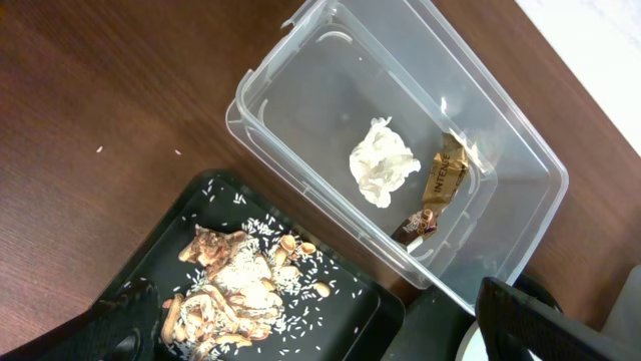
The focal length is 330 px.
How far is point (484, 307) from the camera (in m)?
0.092
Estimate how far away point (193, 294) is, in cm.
32.0
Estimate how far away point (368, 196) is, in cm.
34.2
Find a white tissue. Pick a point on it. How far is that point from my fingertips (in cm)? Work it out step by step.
Where the fingertips would meet: pixel (317, 296), depth ≈ 9.5 cm
White tissue: pixel (384, 163), depth ≈ 34.8 cm
Ahead = object depth − fingertip depth = 34.8 − 9.5 = 25.3 cm
Right of the fingertips ≈ 6.8 cm
Down from the fingertips ≈ -5.2 cm
Total distance = √(ahead² + right² + down²) = √(25.3² + 6.8² + (-5.2)²) = 26.7 cm
